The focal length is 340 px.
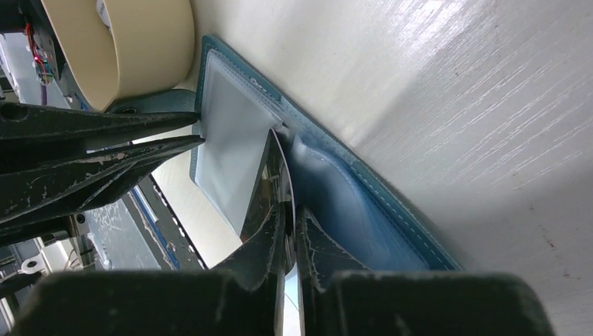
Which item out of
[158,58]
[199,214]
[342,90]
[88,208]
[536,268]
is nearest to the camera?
[536,268]

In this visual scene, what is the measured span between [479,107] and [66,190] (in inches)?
6.52

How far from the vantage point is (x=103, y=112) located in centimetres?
16.4

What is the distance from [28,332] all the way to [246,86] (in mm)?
130

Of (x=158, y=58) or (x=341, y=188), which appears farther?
(x=158, y=58)

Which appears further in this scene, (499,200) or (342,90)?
(342,90)

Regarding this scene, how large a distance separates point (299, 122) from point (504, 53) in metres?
0.07

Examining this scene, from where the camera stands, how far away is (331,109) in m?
0.13

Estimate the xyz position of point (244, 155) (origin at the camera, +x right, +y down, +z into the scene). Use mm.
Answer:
(-26, -6, 169)

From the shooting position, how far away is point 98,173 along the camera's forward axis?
157 millimetres

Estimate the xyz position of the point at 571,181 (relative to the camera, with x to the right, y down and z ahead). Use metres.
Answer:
(0.067, 0.003, 0.080)

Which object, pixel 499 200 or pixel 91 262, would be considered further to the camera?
pixel 91 262

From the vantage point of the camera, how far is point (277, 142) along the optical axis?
14.3 cm

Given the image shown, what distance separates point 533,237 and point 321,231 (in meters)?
0.06

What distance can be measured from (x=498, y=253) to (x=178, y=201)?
0.779 feet

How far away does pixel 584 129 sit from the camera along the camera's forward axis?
0.247ft

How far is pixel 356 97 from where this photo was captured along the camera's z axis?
0.382ft

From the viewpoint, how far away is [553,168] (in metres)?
0.08

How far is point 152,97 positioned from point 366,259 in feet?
0.47

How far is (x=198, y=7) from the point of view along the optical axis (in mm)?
164

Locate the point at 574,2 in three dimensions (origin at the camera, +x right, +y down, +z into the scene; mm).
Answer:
(58, -34, 70)

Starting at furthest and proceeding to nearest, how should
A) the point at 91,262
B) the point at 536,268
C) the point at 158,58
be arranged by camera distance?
the point at 91,262 > the point at 158,58 > the point at 536,268

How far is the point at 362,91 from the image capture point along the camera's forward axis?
11.4 centimetres
